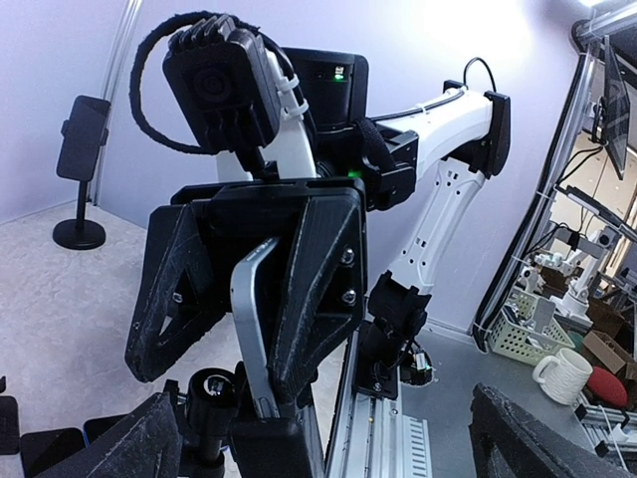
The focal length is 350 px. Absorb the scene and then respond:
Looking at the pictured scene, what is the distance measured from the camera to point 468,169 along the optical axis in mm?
450

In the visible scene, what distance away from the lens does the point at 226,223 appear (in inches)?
6.16

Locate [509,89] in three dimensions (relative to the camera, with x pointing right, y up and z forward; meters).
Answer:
(0.381, 0.303, 0.593)

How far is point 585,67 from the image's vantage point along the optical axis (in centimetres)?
52.3

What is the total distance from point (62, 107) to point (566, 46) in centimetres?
109.5

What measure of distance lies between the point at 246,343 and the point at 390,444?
0.376 meters

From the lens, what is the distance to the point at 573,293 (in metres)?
1.044

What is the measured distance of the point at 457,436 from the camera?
42.3 centimetres

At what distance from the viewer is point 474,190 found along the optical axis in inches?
18.21

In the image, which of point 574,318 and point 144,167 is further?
point 574,318

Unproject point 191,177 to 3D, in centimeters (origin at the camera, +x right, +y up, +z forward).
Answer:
(-29.0, 14.1, 75.6)

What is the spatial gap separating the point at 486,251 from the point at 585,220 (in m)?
0.245

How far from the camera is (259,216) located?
152mm

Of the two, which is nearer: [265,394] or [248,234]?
[265,394]

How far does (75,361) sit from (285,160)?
372 mm

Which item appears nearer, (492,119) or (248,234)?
(248,234)

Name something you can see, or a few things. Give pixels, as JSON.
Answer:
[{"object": "phone", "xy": [254, 300]}]

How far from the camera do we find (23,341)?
317 millimetres
